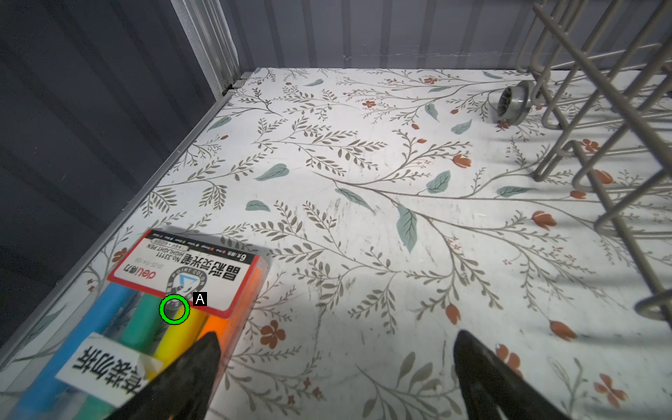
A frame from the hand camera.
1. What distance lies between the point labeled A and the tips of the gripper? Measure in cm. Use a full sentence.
The point labeled A lies roughly 10.2 cm from the fingertips.
